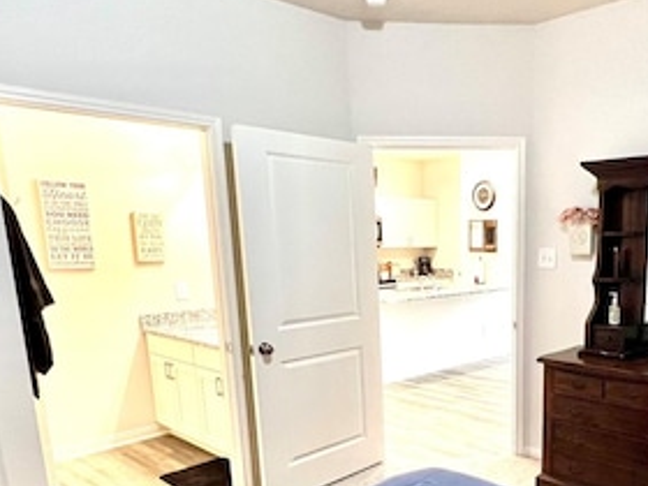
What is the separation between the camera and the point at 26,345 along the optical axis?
284 centimetres

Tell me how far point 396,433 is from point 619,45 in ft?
9.61

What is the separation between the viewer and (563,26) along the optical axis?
326 cm

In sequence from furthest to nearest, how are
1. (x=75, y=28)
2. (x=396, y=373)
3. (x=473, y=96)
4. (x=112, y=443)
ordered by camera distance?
(x=396, y=373) > (x=112, y=443) > (x=473, y=96) > (x=75, y=28)

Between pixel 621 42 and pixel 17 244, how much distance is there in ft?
9.96

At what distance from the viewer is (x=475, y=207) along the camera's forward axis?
686 centimetres

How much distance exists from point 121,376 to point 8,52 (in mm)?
2363

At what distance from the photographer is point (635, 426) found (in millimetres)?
2378

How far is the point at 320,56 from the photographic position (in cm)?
357

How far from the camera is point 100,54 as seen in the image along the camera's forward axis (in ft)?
9.70

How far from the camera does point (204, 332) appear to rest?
414 centimetres

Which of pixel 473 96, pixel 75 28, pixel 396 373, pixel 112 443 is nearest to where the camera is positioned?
pixel 75 28

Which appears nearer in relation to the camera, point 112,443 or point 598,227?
point 598,227

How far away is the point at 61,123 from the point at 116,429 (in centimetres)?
201

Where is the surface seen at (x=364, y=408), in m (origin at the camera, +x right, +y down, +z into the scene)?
(0.26, 1.02, 3.50)

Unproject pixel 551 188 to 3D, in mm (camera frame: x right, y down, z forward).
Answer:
(1357, -324, 3321)

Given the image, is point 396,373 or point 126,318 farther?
point 396,373

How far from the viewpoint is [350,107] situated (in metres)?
3.67

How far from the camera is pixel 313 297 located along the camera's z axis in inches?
129

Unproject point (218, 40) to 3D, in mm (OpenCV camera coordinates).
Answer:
(-423, -917, 3252)

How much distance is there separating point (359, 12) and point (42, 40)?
150cm

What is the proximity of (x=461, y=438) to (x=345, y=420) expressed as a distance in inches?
41.8
